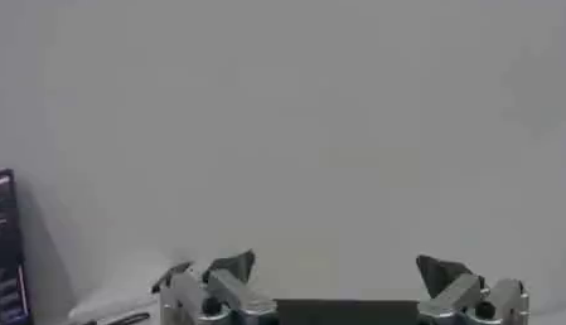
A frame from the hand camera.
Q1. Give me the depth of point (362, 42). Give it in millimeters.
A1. 573 mm from the camera.

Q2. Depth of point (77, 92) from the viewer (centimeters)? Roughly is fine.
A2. Maybe 65 cm.

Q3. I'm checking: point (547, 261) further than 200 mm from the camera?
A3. Yes.

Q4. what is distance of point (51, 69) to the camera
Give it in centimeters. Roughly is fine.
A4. The camera is 65 cm from point (51, 69).

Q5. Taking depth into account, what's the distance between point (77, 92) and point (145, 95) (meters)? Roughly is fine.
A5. About 0.11 m apart.

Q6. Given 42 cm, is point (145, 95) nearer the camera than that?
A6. No.

